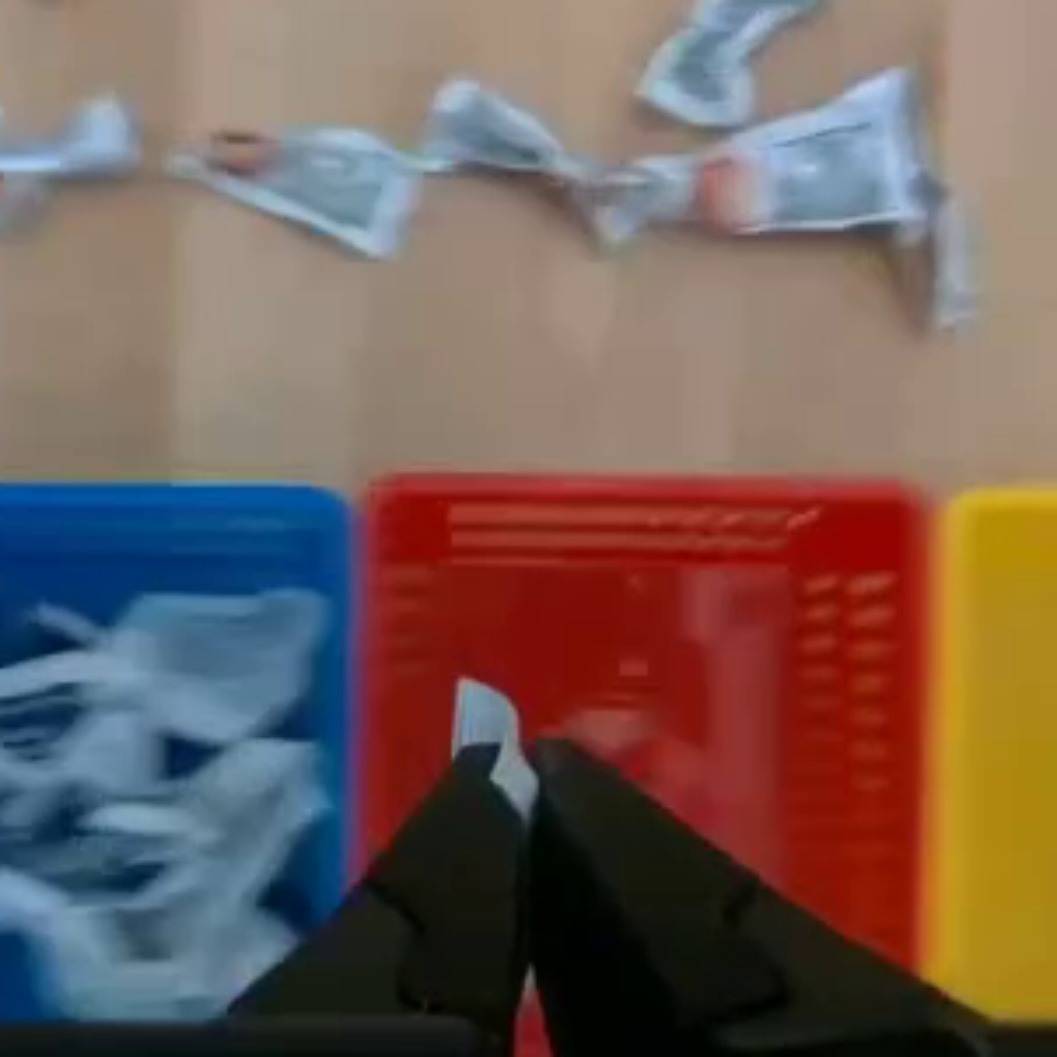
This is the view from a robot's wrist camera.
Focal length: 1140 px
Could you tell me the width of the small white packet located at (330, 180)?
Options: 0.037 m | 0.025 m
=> 0.025 m
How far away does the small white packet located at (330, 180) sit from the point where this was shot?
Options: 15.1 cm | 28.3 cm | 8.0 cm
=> 28.3 cm
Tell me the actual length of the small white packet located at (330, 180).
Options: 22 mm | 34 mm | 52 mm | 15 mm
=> 52 mm
